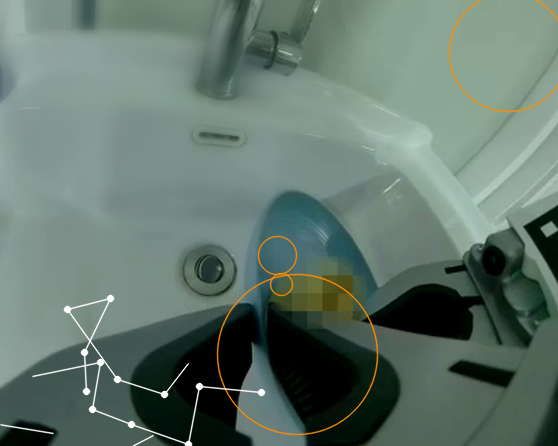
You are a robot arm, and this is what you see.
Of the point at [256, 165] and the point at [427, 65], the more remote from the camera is the point at [427, 65].
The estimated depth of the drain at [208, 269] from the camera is 23.7 centimetres.
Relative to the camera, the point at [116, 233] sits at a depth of 20.1 centimetres.
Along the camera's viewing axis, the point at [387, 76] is 41.8 centimetres out.
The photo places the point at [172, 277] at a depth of 21.6 centimetres.
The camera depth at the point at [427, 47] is 36.5 centimetres.
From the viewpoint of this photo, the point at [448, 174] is 39.3 centimetres away.
